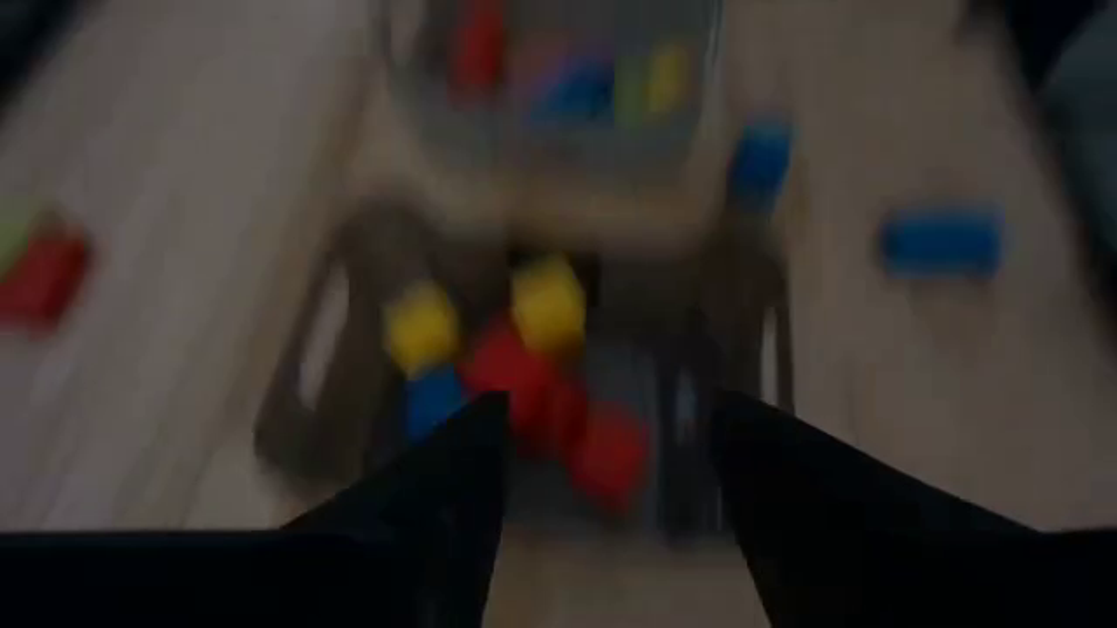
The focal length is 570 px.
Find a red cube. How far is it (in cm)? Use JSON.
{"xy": [606, 461], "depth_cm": 24.3}
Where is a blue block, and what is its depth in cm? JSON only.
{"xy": [939, 241], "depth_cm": 32.0}
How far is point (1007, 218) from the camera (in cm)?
35.1
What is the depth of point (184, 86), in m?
0.431
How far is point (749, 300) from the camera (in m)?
0.326
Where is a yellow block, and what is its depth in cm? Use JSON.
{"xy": [421, 316], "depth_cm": 28.3}
